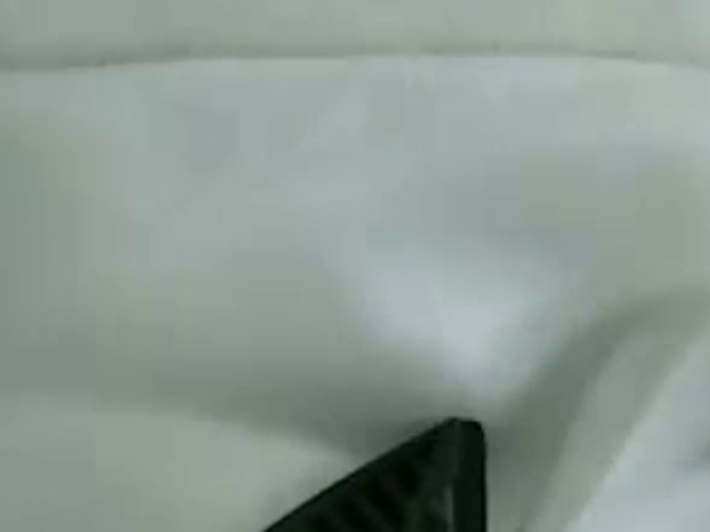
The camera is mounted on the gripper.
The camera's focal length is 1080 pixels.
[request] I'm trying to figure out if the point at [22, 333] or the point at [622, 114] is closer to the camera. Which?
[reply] The point at [622, 114].
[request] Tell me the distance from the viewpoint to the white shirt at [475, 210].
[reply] Roughly 4.5in.
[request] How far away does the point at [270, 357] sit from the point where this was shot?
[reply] Roughly 5.0in.
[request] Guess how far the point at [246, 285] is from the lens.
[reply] Roughly 4.9in.
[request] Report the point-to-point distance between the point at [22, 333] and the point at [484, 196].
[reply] Roughly 2.3in.
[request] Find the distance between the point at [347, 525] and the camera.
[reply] Roughly 4.5in.
